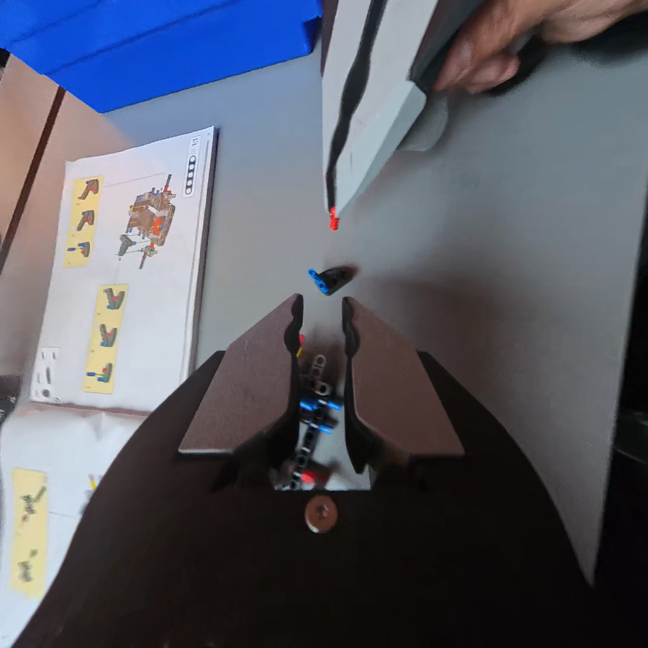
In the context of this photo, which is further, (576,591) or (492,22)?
(492,22)

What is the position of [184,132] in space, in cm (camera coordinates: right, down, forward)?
(-13.8, -18.9, 26.9)

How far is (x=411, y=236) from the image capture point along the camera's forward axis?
185mm

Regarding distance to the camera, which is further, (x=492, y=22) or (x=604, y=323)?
(x=604, y=323)

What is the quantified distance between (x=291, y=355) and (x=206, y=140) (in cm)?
25.6

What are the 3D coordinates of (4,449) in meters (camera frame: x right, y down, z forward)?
(-0.290, 0.114, 0.247)

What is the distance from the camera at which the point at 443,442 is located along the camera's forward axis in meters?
0.066

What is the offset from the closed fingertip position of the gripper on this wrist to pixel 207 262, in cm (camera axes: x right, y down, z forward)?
(-10.1, -3.9, 8.4)

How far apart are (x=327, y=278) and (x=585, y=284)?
148 millimetres

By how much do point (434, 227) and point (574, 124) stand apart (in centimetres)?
9.9

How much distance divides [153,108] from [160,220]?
0.140 metres

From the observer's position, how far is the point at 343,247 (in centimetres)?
19.9

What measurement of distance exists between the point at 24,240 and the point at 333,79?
0.408 metres

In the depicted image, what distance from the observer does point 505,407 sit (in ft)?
0.505

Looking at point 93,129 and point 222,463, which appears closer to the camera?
point 222,463

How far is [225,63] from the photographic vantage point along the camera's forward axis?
0.247 meters

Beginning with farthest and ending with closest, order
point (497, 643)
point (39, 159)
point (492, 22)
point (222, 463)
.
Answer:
1. point (39, 159)
2. point (492, 22)
3. point (222, 463)
4. point (497, 643)

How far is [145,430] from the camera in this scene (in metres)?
0.068

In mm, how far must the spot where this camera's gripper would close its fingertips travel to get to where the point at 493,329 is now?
103

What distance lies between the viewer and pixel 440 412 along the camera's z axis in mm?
73

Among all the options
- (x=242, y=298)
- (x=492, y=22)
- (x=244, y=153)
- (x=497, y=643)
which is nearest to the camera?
(x=497, y=643)

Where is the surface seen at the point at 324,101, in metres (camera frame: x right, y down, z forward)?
(0.000, -0.116, 0.141)

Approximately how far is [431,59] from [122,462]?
0.161 m

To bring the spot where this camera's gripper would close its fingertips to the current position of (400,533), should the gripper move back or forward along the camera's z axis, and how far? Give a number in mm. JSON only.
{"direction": "back", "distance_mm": 105}

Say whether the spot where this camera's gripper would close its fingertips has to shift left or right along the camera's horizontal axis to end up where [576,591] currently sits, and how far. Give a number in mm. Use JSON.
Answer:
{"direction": "right", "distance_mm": 41}

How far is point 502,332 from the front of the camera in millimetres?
160

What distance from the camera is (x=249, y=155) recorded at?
0.240m
